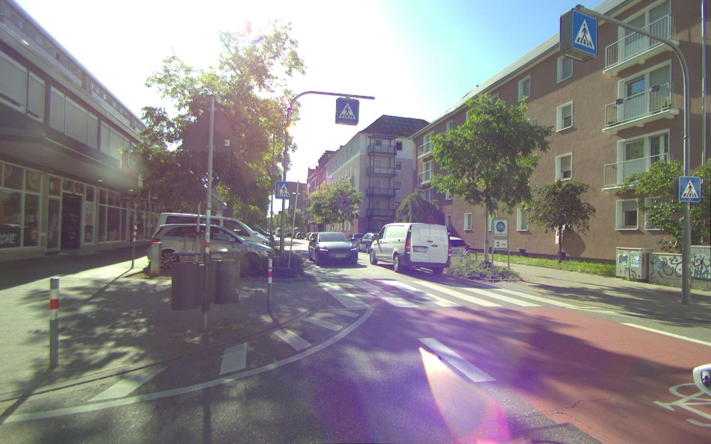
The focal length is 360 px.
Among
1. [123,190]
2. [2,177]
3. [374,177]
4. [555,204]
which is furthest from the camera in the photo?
[374,177]

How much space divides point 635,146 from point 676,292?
10.3 m

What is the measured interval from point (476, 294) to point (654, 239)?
925cm

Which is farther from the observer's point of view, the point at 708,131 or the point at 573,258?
the point at 573,258

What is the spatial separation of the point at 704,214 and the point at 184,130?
54.7ft

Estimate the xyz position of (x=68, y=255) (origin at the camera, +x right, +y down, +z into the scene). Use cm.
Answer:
(-1187, 123, 1493)

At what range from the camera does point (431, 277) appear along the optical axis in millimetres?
12665

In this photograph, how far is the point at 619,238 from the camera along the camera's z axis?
17439 millimetres

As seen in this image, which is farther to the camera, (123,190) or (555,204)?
(123,190)

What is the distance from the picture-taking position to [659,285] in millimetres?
11512

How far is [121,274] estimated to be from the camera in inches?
405

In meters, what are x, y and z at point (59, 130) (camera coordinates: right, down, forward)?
(-12.36, -3.74, 15.07)

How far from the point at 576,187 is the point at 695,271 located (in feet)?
21.6

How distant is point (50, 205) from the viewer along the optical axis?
1460cm

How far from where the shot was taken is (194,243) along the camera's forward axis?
36.3ft

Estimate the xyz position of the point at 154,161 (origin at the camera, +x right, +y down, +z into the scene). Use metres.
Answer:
(-5.77, -1.72, 10.32)

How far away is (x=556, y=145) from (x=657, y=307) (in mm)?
15092

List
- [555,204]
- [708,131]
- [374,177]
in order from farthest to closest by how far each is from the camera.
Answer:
[374,177] → [555,204] → [708,131]

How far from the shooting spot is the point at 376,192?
5002cm

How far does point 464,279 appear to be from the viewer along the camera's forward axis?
41.3 feet

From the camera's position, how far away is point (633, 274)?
42.2 ft

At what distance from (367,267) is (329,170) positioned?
5856 centimetres

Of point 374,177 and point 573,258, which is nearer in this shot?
point 573,258
